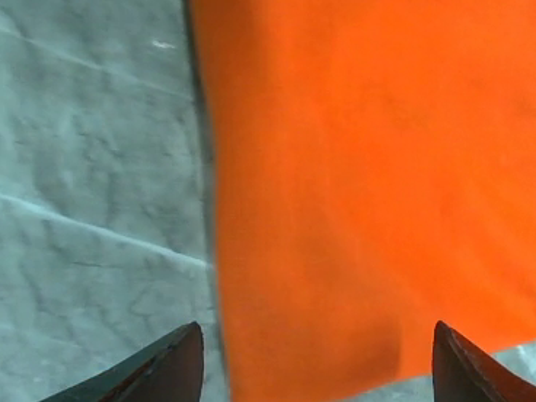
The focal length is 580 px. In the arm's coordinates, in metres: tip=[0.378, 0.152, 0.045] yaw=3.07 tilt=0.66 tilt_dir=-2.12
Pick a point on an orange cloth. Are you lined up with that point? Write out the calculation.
Orange cloth: at (509, 133)
Where the gripper would land if lowered vertically: (285, 300)
Error right in the picture ≈ 0.072 m
Error up in the picture ≈ 0.049 m
Picture right, in the arm's axes = (cos(yaw), sin(yaw)) = (cos(3.07), sin(3.07)) = (-0.997, 0.072)
Picture up, in the arm's axes = (-sin(yaw), cos(yaw)) = (-0.072, -0.997)
Move = error right × picture right + error up × picture up = 0.072 × (-0.997, 0.072) + 0.049 × (-0.072, -0.997) = (-0.075, -0.044) m
Goal = tip + move = (0.378, 0.152) + (-0.075, -0.044) = (0.303, 0.108) m
Distance to move = √((-0.075)² + (-0.044)²) = 0.087 m
Lined up (within 0.02 m)? 0.087 ≥ 0.02, so no
